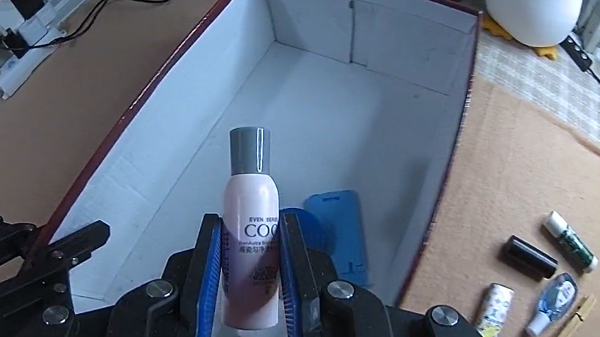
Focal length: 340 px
**With depth measured from the camera, does `depth(the grey cap @ <250, 152>) > depth(the black tube)` hold?**
no

**If the black tube stays put and the grey cap @ <250, 152> is nudged so they separate, which way is the grey cap @ <250, 152> nudged, right or left, as the camera sees it?**
left

**Working left-to-right across the frame, which of the black tube and the grey cap @ <250, 152> gets handled last, the grey cap @ <250, 152> or the black tube?**
the black tube

**If the camera were focused on the black tube, would switching to the grey cap @ <250, 152> mean focusing farther away?**
no

